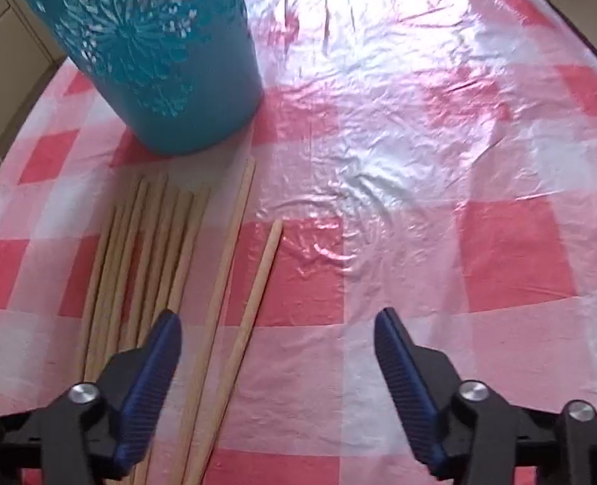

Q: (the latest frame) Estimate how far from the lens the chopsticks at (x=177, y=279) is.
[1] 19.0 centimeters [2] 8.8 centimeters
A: [1] 19.0 centimeters
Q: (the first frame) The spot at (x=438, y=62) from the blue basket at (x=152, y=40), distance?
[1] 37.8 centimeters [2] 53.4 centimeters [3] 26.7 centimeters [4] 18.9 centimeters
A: [4] 18.9 centimeters
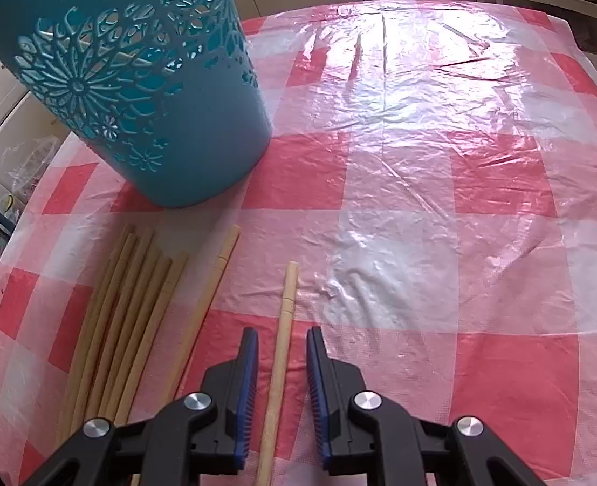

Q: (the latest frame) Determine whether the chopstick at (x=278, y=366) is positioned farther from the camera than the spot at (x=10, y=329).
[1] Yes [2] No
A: [2] No
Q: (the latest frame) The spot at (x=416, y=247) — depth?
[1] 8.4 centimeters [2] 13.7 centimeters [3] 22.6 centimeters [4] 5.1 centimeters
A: [2] 13.7 centimeters
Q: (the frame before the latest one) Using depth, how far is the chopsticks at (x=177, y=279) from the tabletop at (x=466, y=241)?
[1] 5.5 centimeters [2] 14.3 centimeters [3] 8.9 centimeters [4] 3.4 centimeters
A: [2] 14.3 centimeters
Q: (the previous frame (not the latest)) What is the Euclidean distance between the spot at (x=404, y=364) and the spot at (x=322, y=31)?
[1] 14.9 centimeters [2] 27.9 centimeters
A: [2] 27.9 centimeters
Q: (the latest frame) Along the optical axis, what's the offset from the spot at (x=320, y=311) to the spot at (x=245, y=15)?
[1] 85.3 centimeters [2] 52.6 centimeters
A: [1] 85.3 centimeters
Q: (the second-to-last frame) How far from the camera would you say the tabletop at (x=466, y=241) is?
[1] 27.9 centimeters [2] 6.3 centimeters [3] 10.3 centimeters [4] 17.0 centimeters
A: [4] 17.0 centimeters
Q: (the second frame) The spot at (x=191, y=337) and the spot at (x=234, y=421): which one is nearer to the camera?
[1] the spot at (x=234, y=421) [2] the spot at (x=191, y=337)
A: [1] the spot at (x=234, y=421)
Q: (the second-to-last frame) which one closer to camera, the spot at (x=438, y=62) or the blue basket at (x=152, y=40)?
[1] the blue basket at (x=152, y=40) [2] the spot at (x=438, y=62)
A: [1] the blue basket at (x=152, y=40)
